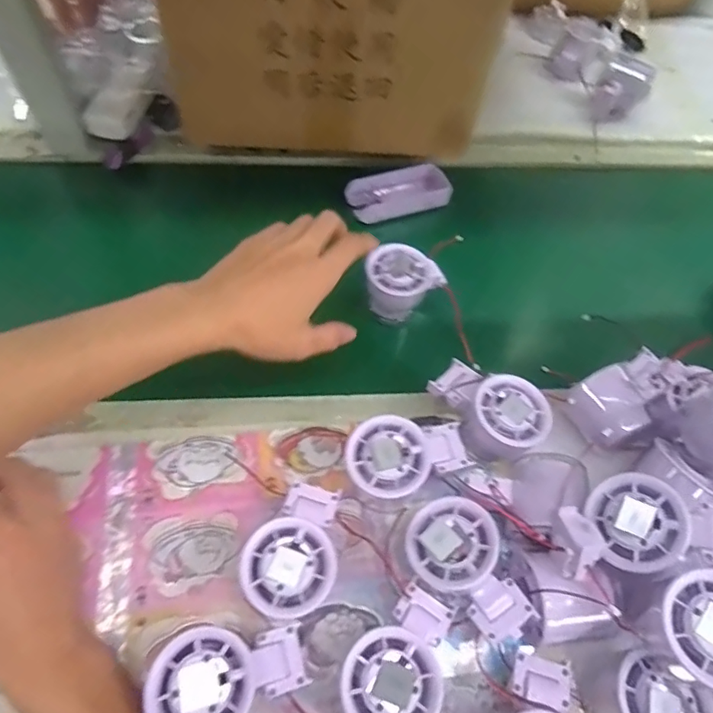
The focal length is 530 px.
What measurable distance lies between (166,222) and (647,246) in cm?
63.1

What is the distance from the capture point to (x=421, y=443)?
14.63 inches

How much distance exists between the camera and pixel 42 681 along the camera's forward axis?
311mm

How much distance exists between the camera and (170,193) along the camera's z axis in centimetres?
66.7

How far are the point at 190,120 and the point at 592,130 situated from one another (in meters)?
0.473

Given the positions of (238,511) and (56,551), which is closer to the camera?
(56,551)

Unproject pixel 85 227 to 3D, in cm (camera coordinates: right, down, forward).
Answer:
(-33.9, -16.1, 66.4)

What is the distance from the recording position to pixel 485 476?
38.0cm

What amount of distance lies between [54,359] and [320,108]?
377mm

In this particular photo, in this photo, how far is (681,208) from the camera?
2.141 feet

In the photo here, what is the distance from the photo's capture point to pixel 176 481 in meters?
0.399

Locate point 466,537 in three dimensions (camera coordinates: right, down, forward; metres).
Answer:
(0.071, 0.117, 0.339)

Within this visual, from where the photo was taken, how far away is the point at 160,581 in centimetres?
36.8

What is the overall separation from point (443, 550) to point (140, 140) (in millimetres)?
535

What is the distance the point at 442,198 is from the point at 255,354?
12.81 inches

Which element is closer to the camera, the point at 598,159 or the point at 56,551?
the point at 56,551

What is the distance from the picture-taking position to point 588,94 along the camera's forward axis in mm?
672

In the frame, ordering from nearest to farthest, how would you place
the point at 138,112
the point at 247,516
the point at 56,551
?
1. the point at 56,551
2. the point at 247,516
3. the point at 138,112

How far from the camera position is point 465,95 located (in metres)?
0.526

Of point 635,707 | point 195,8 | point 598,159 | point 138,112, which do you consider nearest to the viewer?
point 635,707

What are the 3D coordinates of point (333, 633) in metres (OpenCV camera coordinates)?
(-0.015, 0.189, 0.360)

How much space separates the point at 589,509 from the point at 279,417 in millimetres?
239
